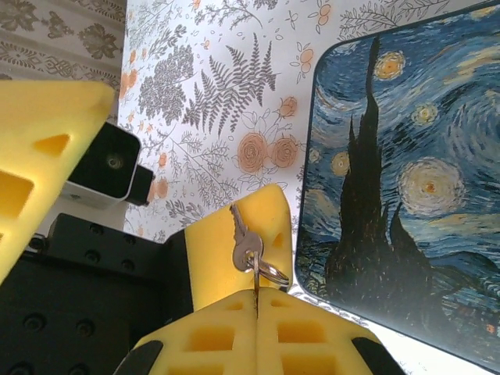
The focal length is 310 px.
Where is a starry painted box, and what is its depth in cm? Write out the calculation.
Location: (406, 173)
Edge pixels: (397, 29), (397, 330)
Size in the image = 330 - 29 = 301 px
Actual size ~ 12.7 cm
Distance = focal length * actual size / size in the image = 310 * 12.7 / 301 = 13.1 cm
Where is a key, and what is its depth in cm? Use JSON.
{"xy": [248, 248], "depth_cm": 11.0}
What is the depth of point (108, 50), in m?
0.614
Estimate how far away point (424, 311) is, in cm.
11.7
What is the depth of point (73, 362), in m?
0.096
